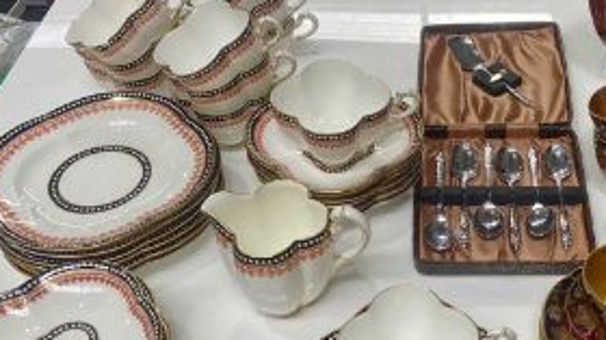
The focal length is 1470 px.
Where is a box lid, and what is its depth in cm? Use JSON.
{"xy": [511, 53], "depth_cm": 128.0}
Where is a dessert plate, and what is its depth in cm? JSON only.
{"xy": [96, 172], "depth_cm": 114.2}
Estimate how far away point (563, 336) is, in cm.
102.4
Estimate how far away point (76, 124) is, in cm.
117.8
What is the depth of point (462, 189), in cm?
113.3
